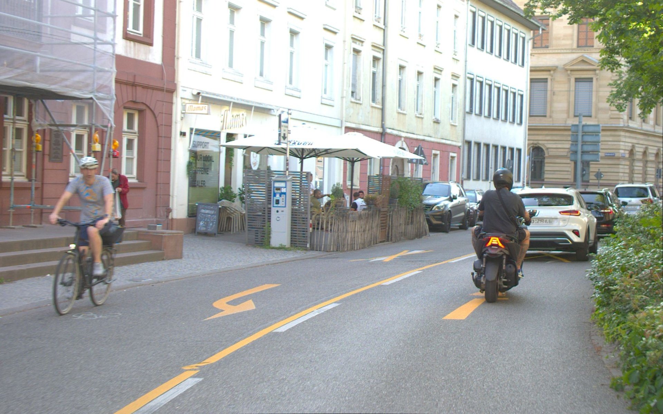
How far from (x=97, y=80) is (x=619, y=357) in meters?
12.4

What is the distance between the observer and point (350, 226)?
28.0 m

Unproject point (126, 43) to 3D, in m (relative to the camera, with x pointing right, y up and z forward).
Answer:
(-3.71, 2.89, 21.64)

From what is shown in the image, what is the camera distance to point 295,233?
27311 millimetres

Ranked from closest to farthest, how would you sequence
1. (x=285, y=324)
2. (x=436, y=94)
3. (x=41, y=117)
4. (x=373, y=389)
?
(x=373, y=389) → (x=285, y=324) → (x=41, y=117) → (x=436, y=94)

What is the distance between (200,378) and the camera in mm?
9269

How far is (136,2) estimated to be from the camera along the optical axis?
26.4 m

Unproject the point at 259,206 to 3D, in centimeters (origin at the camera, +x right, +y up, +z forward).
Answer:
(-168, -9, 2829)

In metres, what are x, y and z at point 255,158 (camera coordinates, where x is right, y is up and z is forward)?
(-2.13, 1.27, 34.12)

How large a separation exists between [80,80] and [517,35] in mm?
51290

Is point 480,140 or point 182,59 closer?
point 182,59

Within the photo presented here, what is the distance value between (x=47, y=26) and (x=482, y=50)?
44761mm

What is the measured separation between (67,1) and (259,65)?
585 inches

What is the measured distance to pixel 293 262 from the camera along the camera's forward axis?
2414 centimetres

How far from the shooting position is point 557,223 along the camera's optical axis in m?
23.0

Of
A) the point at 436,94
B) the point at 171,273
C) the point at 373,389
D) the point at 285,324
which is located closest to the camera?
the point at 373,389

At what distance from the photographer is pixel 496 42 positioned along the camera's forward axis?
63.7 metres

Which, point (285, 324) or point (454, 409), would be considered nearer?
point (454, 409)

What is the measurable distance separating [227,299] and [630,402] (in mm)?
8321

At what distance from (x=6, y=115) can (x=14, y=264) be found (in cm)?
442

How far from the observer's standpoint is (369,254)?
26.8 m

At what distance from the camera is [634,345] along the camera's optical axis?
897 centimetres

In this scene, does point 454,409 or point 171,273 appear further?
point 171,273
